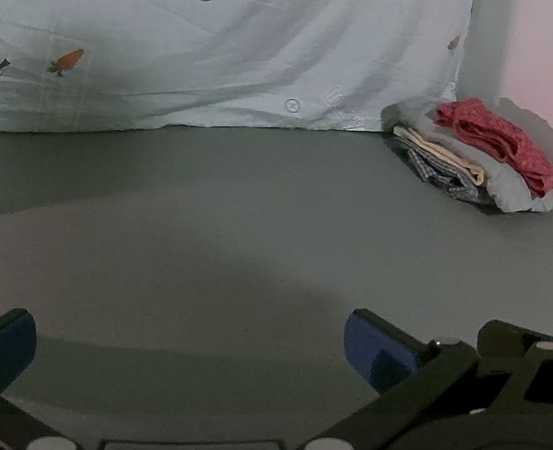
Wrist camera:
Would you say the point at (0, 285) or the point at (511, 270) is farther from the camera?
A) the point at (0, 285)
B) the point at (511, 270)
B
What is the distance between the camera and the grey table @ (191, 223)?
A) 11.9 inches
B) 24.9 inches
B
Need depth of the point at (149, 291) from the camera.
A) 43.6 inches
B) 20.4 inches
B
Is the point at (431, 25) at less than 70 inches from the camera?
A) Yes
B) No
A
